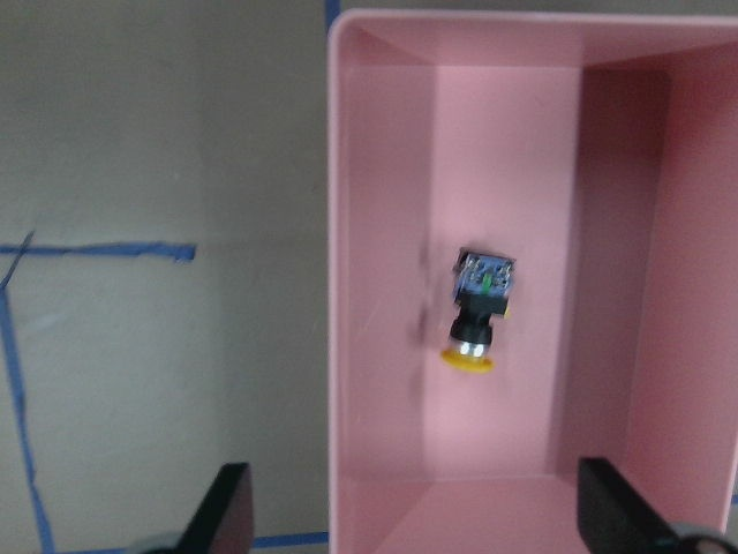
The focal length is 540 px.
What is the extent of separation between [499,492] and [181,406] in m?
0.242

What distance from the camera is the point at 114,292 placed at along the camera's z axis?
0.367 metres

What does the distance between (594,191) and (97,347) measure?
362 mm

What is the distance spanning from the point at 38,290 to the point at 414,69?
29.2cm

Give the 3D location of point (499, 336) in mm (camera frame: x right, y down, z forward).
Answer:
(93, 42, 386)

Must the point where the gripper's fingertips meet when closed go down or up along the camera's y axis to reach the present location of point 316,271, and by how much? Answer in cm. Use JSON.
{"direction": "up", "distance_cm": 6.3}

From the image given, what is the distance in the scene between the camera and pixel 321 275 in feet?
1.216

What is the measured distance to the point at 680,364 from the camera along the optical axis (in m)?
0.348

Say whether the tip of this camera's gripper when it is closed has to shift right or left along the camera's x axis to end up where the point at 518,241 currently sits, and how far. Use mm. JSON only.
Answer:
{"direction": "right", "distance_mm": 91}

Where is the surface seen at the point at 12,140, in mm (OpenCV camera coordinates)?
(-231, -89, 343)

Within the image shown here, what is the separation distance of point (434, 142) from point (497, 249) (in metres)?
0.086

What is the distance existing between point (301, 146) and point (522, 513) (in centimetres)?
29.9

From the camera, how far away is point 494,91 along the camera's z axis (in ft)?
1.154

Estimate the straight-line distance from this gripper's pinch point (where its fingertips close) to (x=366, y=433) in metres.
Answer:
0.240

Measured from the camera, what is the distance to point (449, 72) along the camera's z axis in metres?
0.347

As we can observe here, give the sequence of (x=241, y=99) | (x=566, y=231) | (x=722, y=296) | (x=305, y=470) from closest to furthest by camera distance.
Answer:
(x=722, y=296)
(x=241, y=99)
(x=566, y=231)
(x=305, y=470)

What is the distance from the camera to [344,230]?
342 millimetres

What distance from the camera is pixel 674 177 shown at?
35.6 cm

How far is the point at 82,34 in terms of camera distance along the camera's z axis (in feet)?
1.093

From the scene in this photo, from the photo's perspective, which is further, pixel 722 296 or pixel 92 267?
pixel 92 267

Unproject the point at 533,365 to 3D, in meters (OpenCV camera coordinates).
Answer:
(0.119, 0.063, 0.393)

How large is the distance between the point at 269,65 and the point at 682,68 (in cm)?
26.6

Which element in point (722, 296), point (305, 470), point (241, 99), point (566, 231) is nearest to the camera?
point (722, 296)

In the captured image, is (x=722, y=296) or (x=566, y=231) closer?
(x=722, y=296)

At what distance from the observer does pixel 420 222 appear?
36.6 centimetres

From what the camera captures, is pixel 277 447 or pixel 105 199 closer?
pixel 105 199

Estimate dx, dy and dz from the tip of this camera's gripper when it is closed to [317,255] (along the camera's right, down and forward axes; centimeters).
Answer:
(-4.9, -7.4, 20.7)
